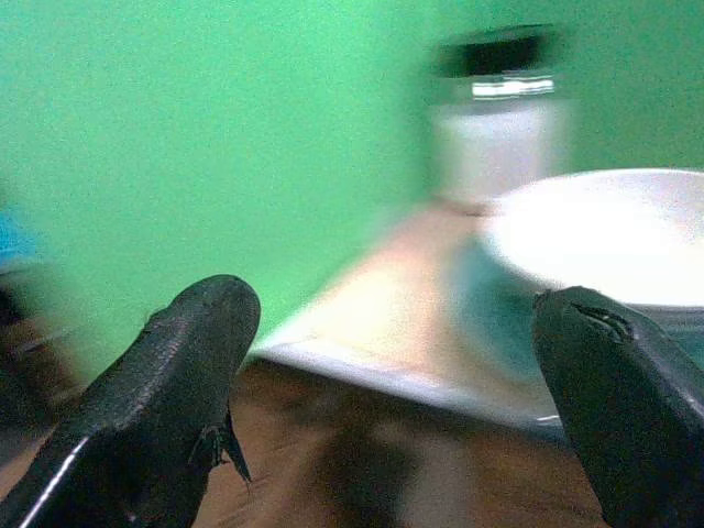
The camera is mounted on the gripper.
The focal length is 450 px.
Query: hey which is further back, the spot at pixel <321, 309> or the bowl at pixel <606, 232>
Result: spot at pixel <321, 309>
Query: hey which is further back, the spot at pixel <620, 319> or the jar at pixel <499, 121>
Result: jar at pixel <499, 121>
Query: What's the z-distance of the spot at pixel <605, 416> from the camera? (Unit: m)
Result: 0.074
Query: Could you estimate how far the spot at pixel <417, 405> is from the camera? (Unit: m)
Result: 0.283
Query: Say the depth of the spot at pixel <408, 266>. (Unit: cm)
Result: 39.3
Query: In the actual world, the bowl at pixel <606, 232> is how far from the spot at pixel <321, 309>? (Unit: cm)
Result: 21.5
